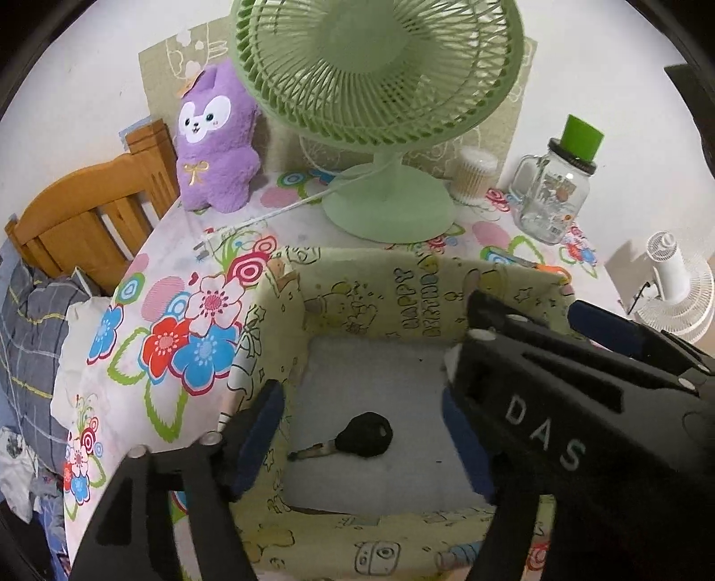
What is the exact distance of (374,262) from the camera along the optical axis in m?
0.151

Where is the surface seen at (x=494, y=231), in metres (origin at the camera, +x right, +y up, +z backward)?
(0.178, 0.108, -0.324)

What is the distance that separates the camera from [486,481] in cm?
6.3

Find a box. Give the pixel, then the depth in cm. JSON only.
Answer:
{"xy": [402, 304], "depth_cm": 17.4}

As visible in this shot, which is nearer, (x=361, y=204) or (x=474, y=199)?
(x=361, y=204)

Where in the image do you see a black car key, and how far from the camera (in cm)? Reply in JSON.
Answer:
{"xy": [358, 440], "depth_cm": 17.0}

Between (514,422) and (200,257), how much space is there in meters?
0.333

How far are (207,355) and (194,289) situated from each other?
86 millimetres

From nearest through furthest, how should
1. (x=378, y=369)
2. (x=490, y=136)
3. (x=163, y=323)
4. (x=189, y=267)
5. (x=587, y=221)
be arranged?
(x=378, y=369) → (x=163, y=323) → (x=189, y=267) → (x=490, y=136) → (x=587, y=221)

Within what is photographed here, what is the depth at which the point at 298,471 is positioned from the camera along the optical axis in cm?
16.3

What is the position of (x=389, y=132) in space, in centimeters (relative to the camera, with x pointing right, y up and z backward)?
(2.2, 13.7, -17.7)

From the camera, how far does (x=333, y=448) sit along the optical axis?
172 mm

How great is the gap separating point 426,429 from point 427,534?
93 millimetres

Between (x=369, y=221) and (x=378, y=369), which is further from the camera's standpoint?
(x=369, y=221)

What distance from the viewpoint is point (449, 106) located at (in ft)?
0.479

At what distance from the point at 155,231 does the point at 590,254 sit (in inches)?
26.74

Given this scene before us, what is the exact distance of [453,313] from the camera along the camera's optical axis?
0.592 ft

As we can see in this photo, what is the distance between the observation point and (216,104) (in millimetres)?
233

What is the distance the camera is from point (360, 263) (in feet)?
0.497
